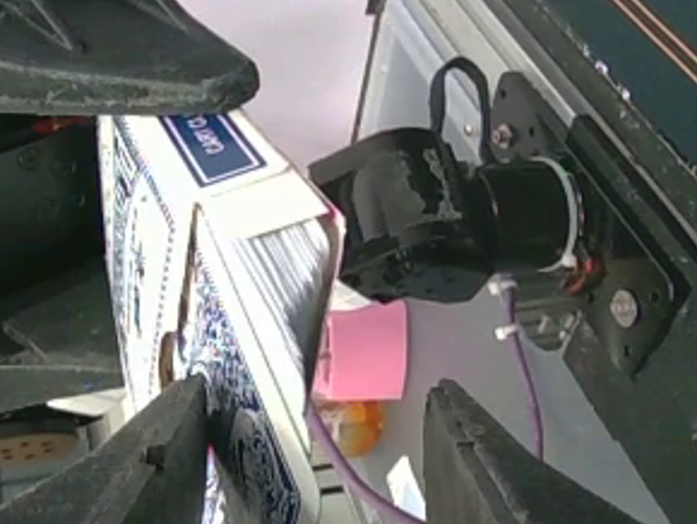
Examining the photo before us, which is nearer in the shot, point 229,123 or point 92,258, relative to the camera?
point 229,123

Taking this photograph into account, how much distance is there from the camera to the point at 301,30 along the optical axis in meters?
0.78

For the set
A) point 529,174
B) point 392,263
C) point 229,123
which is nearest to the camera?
point 229,123

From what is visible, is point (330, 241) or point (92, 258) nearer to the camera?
point (330, 241)

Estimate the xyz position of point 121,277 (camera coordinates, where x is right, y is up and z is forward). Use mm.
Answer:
(-50, -3, 205)

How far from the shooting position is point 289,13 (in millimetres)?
760

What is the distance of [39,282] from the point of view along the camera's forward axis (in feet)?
0.84

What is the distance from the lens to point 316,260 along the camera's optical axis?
0.447 feet

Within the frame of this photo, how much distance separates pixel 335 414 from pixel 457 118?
315mm

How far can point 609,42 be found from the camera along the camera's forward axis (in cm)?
49.2

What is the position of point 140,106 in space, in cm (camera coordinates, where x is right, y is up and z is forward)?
(-3.9, 2.9, 17.7)

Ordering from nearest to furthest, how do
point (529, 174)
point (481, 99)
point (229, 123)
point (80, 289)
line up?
point (229, 123) → point (80, 289) → point (529, 174) → point (481, 99)

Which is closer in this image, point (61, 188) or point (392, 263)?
point (61, 188)

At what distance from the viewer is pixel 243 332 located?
13.6cm

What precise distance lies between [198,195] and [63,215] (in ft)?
0.37

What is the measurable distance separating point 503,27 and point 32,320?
438 millimetres

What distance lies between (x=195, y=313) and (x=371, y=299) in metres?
0.35

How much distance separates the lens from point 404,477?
33.03 inches

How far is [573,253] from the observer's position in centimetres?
52.4

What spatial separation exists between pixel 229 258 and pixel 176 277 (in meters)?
0.02

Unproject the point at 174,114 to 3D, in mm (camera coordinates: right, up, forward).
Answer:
(-33, 28, 177)

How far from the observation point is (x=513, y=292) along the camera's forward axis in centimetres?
61.0

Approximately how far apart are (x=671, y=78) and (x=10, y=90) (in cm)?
35.2
